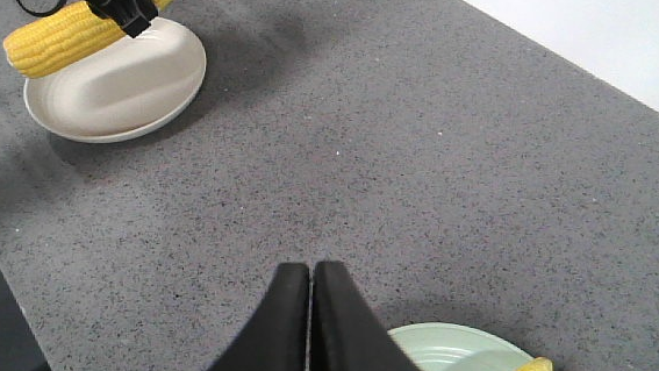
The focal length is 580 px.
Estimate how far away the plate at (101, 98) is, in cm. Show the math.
Actual size ≈ 17.9 cm
Opposite edges: (44, 126), (204, 50)
Size in pixels = √((204 − 44)² + (126 − 50)²) = 177 px
Distance from the camera = focal length × actual size ÷ size in pixels = 580 × 17.9 ÷ 177 = 58.7 cm
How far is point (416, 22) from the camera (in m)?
0.685
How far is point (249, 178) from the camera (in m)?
0.545
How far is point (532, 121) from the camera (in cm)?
57.8
